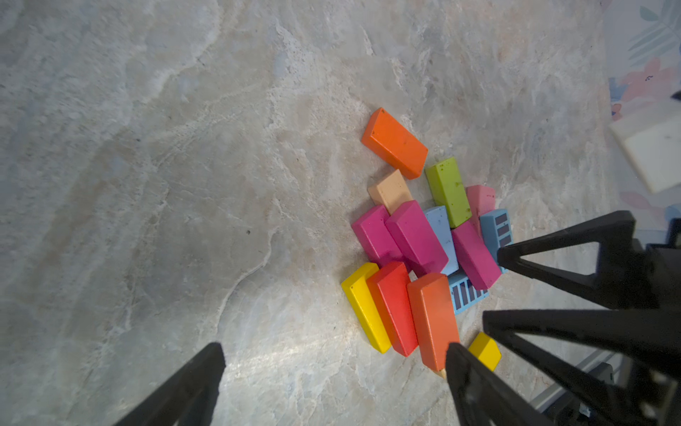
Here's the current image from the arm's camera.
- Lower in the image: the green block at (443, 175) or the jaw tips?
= the jaw tips
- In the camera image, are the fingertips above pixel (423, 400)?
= yes
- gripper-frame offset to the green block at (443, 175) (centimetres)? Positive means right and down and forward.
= [10.5, -1.7, 16.1]
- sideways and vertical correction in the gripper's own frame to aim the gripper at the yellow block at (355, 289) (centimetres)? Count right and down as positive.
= [1.5, 3.9]
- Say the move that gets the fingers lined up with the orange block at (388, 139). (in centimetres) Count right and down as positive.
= [4.6, -5.1]
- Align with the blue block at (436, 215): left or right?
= right
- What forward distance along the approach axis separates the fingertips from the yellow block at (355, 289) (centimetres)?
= 7.5
